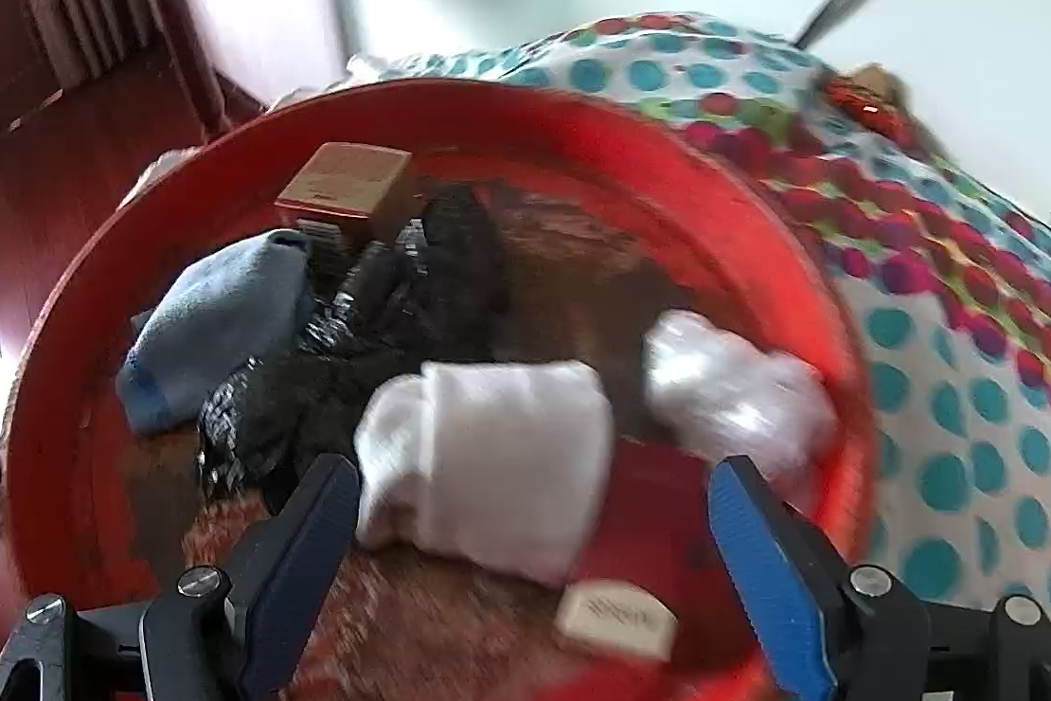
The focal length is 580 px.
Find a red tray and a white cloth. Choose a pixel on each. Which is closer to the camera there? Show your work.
Red tray: at (668, 208), depth ≈ 27.0 cm
White cloth: at (484, 464), depth ≈ 14.7 cm
Depths: 14.7 < 27.0
Closer to the camera: white cloth
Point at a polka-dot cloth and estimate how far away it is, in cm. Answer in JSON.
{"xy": [988, 323], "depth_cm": 23.1}
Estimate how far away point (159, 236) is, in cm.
24.7
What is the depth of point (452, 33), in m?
0.645
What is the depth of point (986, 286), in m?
0.246
